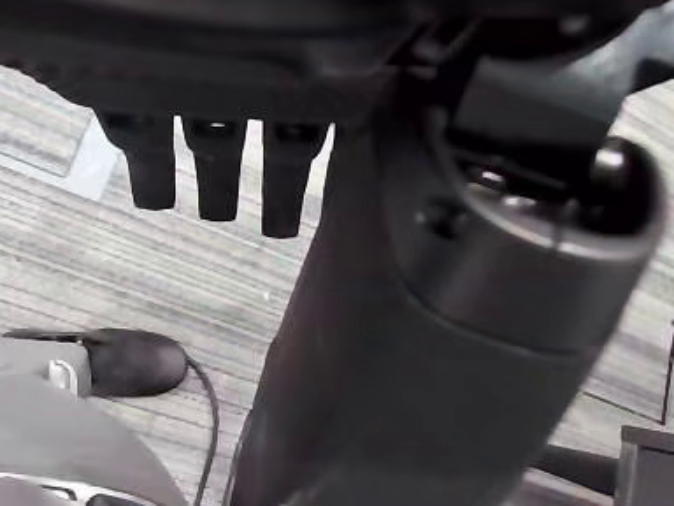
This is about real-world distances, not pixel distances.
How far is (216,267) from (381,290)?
58.4 centimetres

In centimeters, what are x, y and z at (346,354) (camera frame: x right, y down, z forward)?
(0.1, 1.4, 7.5)

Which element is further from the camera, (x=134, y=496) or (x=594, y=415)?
(x=594, y=415)

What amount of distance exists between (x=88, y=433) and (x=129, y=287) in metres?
0.435

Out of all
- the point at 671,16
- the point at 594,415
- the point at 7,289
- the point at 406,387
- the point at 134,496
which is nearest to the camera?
the point at 671,16

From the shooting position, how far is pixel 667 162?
1.031m

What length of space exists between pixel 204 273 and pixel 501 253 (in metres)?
0.593

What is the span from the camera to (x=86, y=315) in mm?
557

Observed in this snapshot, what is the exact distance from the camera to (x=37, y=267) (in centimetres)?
53.9

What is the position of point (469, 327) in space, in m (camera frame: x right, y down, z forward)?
(0.015, 0.009, 0.065)

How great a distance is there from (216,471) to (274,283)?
0.762 feet

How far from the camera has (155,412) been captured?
0.574 meters

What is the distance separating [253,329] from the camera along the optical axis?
0.641 meters

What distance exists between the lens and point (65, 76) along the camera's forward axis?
6.6 cm

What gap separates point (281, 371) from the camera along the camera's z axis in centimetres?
9.1

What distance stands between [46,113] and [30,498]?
1.853ft

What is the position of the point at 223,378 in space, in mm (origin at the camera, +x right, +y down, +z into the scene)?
(-136, 151, 617)

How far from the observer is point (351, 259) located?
7.0 cm

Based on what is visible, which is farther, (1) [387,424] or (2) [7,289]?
(2) [7,289]

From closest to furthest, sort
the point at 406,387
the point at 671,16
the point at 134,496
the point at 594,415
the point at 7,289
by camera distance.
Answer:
the point at 671,16, the point at 406,387, the point at 134,496, the point at 7,289, the point at 594,415

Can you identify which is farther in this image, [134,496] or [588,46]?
[134,496]

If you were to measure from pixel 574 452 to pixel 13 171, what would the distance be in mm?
705

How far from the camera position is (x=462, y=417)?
7.4cm
